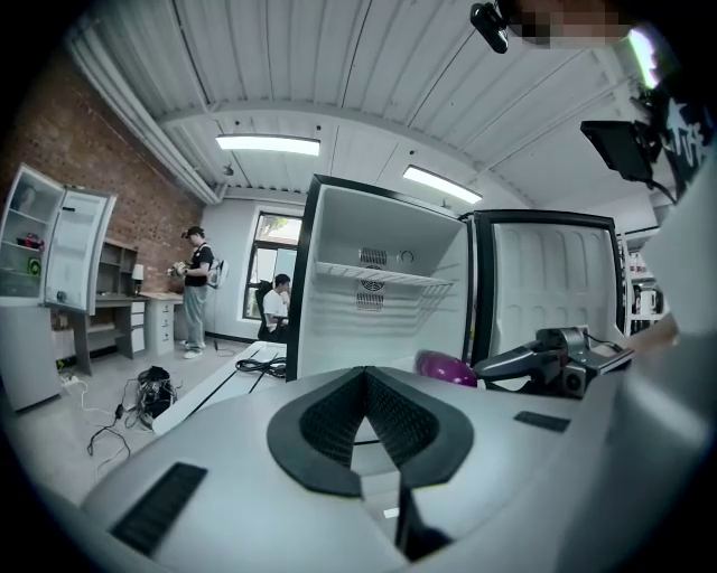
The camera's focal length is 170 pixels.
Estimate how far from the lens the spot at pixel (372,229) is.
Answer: 0.466 m
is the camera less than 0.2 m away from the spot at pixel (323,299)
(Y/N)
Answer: N
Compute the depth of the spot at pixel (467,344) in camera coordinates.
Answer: 0.363 m
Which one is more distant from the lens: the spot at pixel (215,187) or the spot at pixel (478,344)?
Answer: the spot at pixel (215,187)
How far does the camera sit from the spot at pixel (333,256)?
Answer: 0.520 m
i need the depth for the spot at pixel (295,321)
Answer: 0.292 m
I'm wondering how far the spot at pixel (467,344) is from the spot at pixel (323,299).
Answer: 0.417 m
